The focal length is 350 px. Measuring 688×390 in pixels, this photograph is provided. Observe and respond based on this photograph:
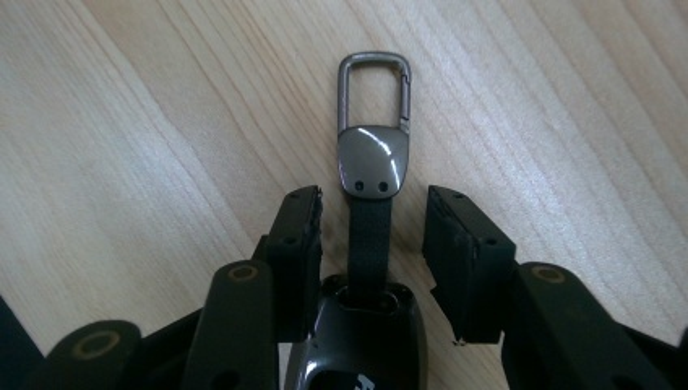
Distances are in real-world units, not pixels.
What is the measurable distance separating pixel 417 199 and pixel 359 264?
0.097 feet

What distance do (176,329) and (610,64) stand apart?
0.425 feet

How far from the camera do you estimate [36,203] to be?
0.395 ft

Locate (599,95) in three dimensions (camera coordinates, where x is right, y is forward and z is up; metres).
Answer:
(0.075, 0.102, 0.029)

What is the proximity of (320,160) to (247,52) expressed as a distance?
40 millimetres

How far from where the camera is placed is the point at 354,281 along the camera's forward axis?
0.312 ft

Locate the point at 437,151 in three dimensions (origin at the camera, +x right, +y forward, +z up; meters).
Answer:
(0.029, 0.107, 0.013)

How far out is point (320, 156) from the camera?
0.111 metres

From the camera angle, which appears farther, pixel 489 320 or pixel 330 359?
pixel 330 359

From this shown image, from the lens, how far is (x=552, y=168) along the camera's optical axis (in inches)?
4.13

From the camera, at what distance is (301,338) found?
0.074 metres

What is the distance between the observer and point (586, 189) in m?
0.105

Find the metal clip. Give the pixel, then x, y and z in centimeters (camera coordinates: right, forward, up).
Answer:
(374,122), at (0.9, 10.8, 2.2)

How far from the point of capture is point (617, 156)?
10.3 centimetres

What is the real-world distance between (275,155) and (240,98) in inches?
0.82

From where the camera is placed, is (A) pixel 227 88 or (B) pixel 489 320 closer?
(B) pixel 489 320

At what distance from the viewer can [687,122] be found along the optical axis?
10.1cm
